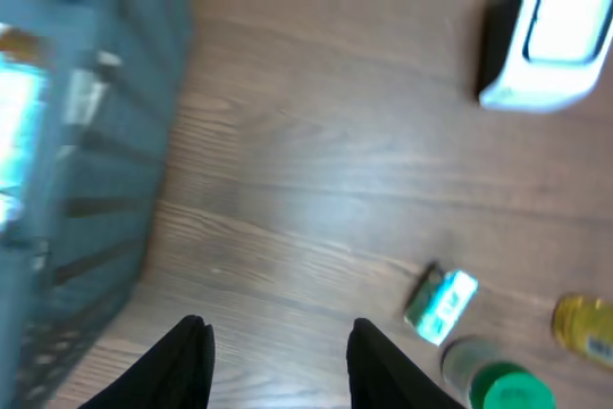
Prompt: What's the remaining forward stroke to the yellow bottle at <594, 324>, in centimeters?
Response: 20.1

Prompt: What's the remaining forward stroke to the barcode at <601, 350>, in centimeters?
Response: 18.0

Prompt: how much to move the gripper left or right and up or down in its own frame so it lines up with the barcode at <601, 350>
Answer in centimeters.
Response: 30.8 right; 20.3 down

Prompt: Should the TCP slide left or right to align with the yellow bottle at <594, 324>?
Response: right

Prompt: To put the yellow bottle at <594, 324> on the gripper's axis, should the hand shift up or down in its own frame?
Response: down

